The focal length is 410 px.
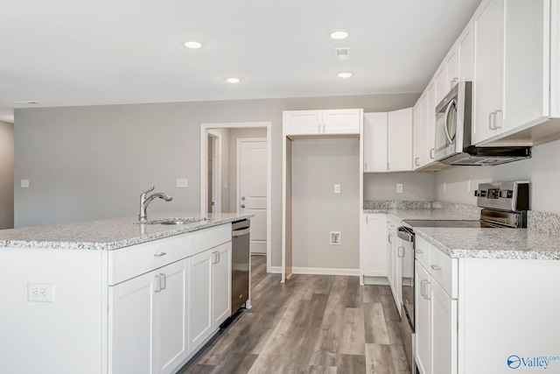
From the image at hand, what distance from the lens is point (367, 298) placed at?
4.11 metres

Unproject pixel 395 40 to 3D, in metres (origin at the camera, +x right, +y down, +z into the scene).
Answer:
(0.93, -1.18, 3.29)

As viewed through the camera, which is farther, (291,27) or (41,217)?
(41,217)

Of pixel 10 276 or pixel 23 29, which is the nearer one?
pixel 10 276

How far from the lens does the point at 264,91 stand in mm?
4969

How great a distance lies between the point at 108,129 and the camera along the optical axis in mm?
5805

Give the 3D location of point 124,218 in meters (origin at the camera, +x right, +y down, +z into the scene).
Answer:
(-1.16, 0.23, 3.05)

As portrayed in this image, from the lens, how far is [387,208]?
504cm

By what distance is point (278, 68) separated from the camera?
4047mm

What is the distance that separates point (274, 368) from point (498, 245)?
1527 millimetres

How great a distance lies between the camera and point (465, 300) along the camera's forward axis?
1503 millimetres

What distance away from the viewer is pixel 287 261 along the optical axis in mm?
5023

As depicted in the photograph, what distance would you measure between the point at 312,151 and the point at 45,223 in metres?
4.05

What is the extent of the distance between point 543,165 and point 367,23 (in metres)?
1.53

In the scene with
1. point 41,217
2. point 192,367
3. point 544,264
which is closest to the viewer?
point 544,264

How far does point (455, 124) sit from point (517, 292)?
1.21m

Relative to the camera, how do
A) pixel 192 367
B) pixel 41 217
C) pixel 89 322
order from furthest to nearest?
pixel 41 217
pixel 192 367
pixel 89 322

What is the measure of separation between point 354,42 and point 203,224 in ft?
6.33

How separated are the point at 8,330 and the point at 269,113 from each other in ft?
13.1

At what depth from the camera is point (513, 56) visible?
5.49 feet

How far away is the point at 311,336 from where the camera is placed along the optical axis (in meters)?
3.01

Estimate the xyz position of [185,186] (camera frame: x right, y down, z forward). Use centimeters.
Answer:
(-129, -1, 560)

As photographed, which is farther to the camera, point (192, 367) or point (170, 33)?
point (170, 33)
